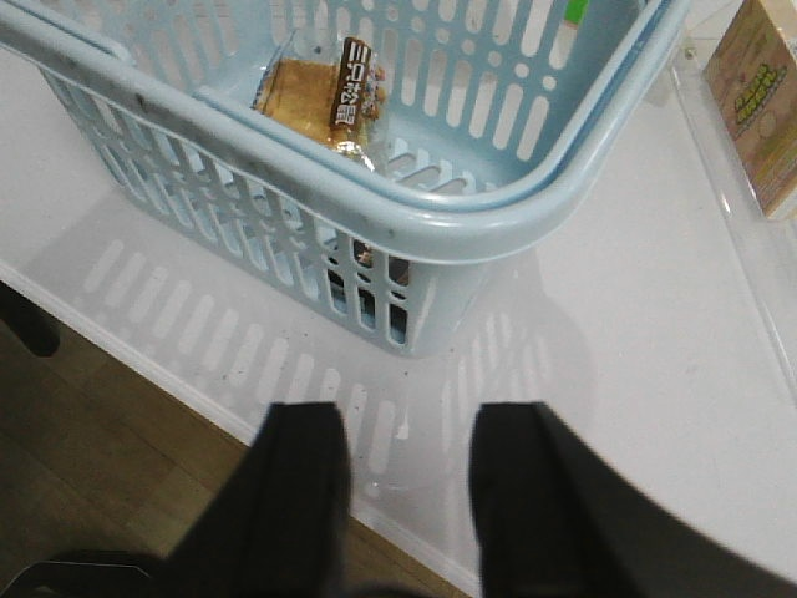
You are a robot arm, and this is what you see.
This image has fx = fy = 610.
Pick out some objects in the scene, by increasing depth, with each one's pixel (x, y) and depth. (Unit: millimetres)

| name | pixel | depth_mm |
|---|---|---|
| packaged brown snack | [334, 95] | 412 |
| clear plastic tray | [766, 251] | 436 |
| light blue plastic basket | [504, 113] | 444 |
| brown cardboard box | [751, 75] | 455 |

